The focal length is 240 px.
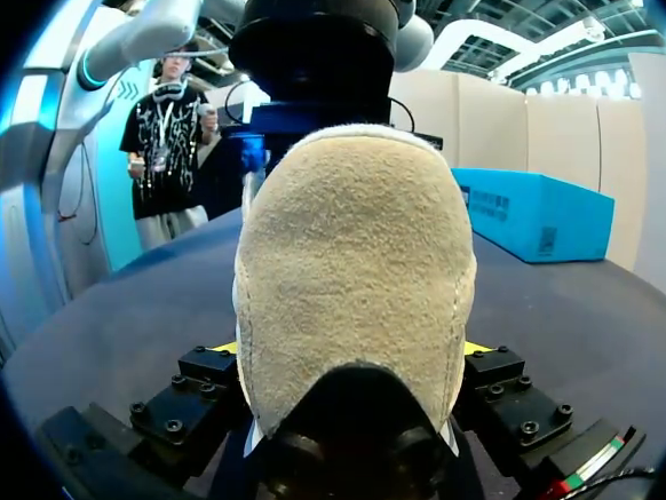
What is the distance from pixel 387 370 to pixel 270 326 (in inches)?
1.23

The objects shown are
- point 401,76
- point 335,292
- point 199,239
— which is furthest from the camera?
point 401,76

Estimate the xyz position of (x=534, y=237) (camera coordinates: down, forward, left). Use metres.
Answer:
(-0.019, 0.274, -0.308)

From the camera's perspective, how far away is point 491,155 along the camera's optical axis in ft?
5.52

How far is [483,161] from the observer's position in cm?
171.5

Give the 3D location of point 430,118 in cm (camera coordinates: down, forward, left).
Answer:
(-110.3, 167.3, -79.5)

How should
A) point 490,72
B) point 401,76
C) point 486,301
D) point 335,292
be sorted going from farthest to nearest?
point 490,72 → point 401,76 → point 486,301 → point 335,292

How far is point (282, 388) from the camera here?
0.187 ft

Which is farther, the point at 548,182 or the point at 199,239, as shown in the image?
the point at 199,239

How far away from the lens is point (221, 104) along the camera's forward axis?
2.03m

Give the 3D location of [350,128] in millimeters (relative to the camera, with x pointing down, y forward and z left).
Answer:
(-33, 60, -4)

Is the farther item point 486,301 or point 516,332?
point 486,301

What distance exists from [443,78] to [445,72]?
0.07m

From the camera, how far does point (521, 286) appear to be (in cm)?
22.2

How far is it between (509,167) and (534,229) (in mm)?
2063

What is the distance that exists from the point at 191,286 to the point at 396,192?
259 millimetres

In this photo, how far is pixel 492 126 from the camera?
1591 millimetres

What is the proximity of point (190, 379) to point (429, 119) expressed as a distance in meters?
2.14

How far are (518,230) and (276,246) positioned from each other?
40.4 cm

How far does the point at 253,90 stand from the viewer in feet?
4.95

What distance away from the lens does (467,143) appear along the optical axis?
1690 millimetres

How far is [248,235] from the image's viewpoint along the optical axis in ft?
0.21

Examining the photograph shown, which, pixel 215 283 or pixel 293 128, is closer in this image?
pixel 293 128
